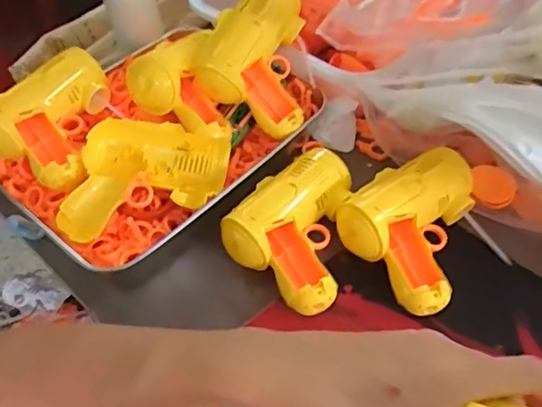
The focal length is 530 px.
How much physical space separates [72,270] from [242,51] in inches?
10.16

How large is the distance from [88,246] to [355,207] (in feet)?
0.772

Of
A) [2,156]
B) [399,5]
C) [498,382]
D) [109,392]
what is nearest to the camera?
[498,382]

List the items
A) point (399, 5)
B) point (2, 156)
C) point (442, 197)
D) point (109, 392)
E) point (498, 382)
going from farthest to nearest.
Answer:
1. point (2, 156)
2. point (442, 197)
3. point (399, 5)
4. point (109, 392)
5. point (498, 382)

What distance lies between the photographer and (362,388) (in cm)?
23.3

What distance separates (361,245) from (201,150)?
179 millimetres

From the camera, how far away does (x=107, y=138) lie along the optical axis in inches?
20.03

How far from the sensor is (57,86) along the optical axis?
0.538 metres

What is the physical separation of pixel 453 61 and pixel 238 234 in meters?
0.262

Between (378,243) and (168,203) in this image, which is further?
(168,203)

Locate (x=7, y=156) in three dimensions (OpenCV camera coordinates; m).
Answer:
(-0.263, -0.047, 0.528)

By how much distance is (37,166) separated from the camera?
491mm

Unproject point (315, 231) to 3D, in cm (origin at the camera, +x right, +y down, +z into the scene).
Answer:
(4.0, 2.6, 47.8)

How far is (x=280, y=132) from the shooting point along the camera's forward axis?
0.525m

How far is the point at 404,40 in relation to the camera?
531 mm

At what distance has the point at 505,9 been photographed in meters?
0.497

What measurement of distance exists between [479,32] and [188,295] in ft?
1.188

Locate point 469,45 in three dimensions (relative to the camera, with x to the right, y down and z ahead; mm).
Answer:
(186, -147, 495)

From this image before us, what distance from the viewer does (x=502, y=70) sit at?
19.60 inches

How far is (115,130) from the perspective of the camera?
50.8 cm

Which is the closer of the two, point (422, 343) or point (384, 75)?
point (422, 343)

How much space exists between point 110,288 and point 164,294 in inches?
1.89

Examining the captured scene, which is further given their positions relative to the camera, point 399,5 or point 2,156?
point 2,156
